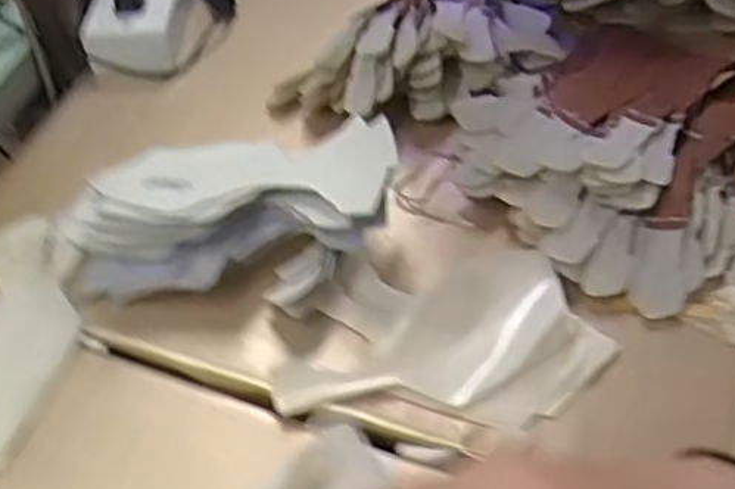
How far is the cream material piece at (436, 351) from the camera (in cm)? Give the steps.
Opposite edges: (279, 414), (545, 257)
True span ≈ 18.5 cm
Span in the image = √((545 - 279)² + (414 - 257)²) = 309 px
Focal length ≈ 870 px
Distance from the camera = focal length × true span / span in the image = 870 × 18.5 / 309 = 52.1 cm
